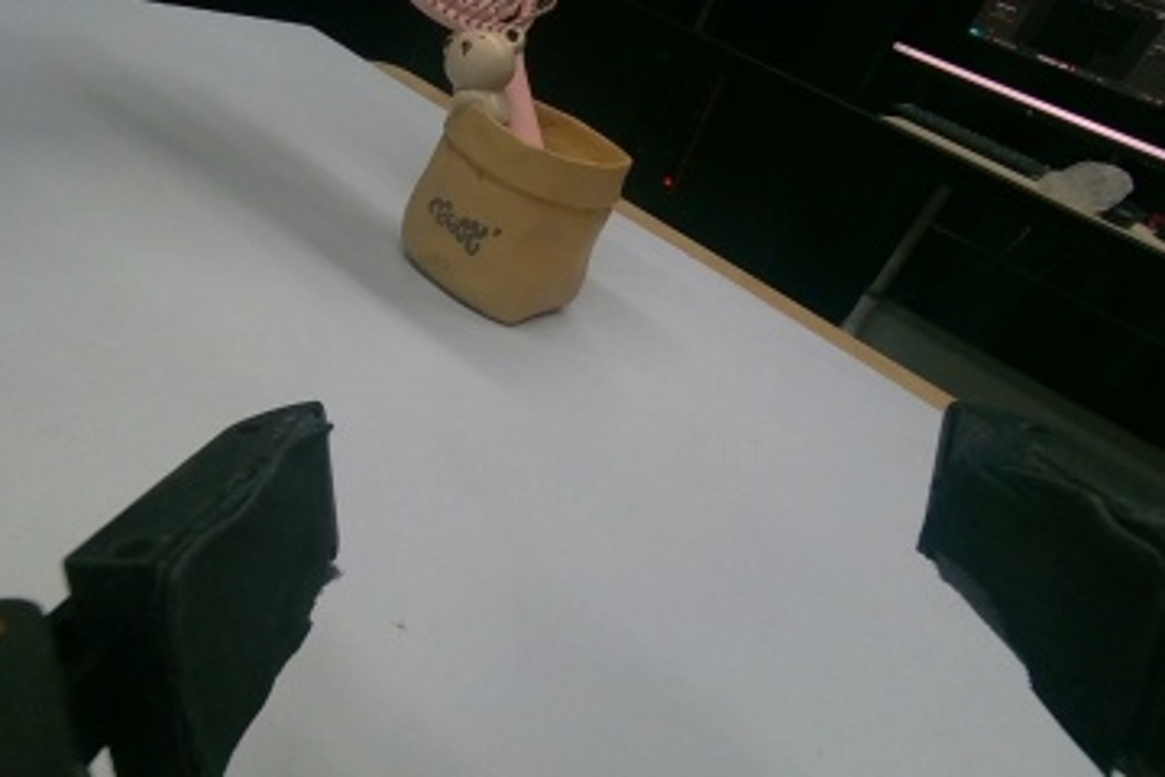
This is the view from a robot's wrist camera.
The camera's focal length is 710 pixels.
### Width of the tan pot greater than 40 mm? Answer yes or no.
Yes

